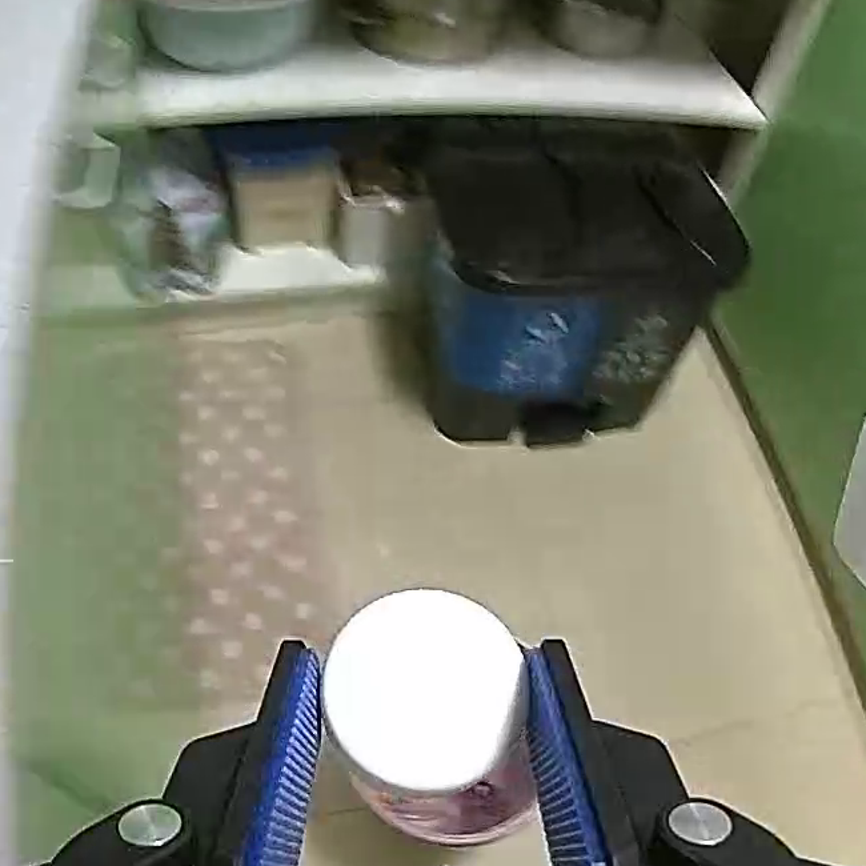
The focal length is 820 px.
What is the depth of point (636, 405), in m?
1.238
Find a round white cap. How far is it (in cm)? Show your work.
Position in the image: (424, 676)
Edge pixels: (424, 590), (424, 793)
Apparent size = 793 - 590 = 203 px
Physical size ≈ 3.0 cm
Depth = focal length * physical size / apparent size = 820 * 3.0 / 203 = 12.1 cm
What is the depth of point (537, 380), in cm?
113.0
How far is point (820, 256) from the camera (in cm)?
108.6
